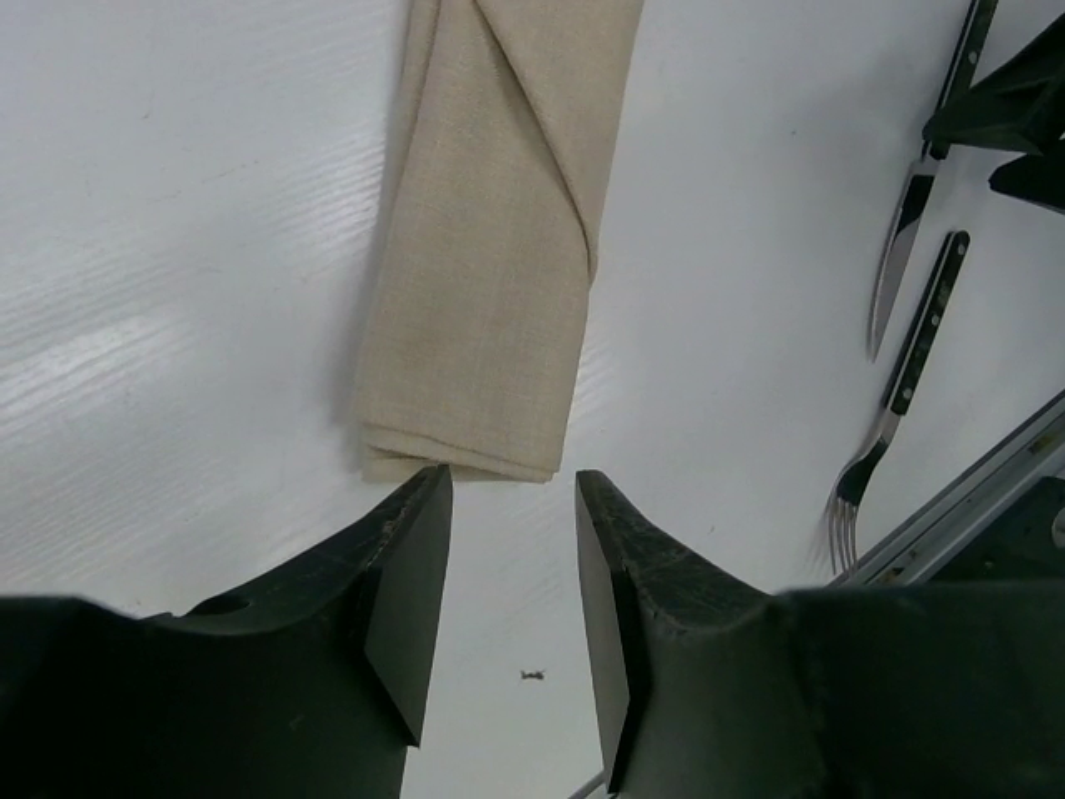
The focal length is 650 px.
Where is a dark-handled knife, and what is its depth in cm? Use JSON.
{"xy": [911, 207], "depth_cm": 36.0}
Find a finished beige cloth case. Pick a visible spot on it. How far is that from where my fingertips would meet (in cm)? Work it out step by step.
Where the fingertips would meet: at (511, 480), depth ≈ 14.9 cm
Finished beige cloth case: at (511, 87), depth ≈ 24.2 cm
Forward = object depth − fingertip depth = 24.2 − 14.9 = 9.3 cm
Right of the fingertips ≈ -0.4 cm
Down from the fingertips ≈ -13.6 cm
Distance = √(forward² + right² + down²) = √(9.3² + (-0.4)² + (-13.6)²) = 16.5 cm
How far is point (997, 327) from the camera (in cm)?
40.9
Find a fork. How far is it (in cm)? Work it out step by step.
Location: (841, 515)
Edges: (832, 560), (947, 235)
Apparent size = √((947 − 832)² + (560 − 235)²) = 345 px
Real size ≈ 20.2 cm
Depth = focal length × real size / apparent size = 650 × 20.2 / 345 = 38.1 cm
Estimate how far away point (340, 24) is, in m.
0.233
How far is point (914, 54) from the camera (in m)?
0.352
